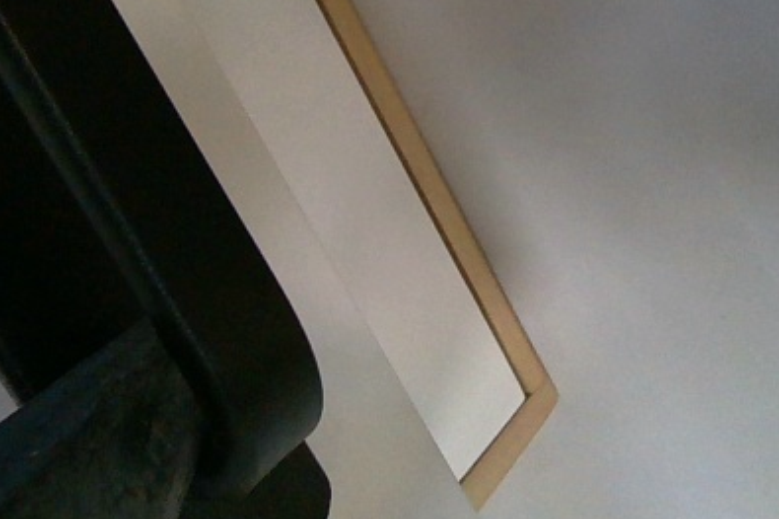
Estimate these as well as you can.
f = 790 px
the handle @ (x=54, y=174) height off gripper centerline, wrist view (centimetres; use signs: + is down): -2.4
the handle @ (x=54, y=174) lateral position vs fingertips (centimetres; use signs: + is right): -5.6
